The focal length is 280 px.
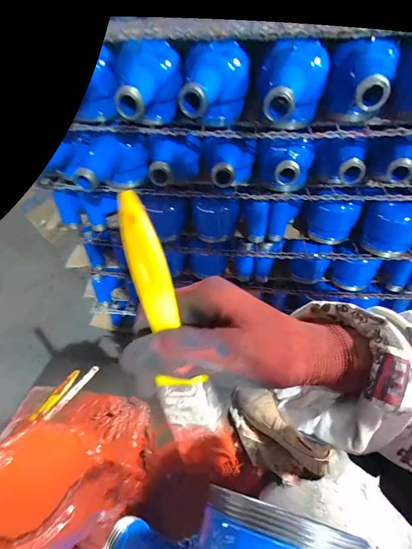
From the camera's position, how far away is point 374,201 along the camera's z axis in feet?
1.450

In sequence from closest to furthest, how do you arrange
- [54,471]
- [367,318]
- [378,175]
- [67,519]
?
[367,318] < [67,519] < [54,471] < [378,175]

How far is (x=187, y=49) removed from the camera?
33.6 centimetres

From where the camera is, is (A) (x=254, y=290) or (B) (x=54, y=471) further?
(A) (x=254, y=290)

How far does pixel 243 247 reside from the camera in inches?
21.50

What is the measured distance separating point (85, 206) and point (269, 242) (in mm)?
350

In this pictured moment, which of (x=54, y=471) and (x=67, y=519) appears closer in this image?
(x=67, y=519)

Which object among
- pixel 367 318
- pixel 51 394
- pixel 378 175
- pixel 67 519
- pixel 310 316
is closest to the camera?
pixel 367 318

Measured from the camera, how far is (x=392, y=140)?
0.384 m

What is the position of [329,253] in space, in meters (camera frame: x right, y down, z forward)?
(0.223, -0.039, 0.512)

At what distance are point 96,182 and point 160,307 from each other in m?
0.290

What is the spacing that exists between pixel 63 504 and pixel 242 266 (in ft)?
1.508

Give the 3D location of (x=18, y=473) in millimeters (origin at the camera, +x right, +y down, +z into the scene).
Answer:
(-251, 267, 380)

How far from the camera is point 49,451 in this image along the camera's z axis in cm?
39.8

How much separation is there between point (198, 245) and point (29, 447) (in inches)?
16.21

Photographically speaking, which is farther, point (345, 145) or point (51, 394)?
point (51, 394)

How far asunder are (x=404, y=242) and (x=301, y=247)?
170 mm

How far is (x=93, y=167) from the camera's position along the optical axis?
469mm

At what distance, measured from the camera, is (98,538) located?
42.4 centimetres

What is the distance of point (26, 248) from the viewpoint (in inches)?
52.73

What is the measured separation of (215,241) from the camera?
0.542 metres

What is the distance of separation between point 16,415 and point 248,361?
63.8 cm

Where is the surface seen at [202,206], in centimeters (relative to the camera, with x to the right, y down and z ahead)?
(-0.6, -11.8, 49.4)
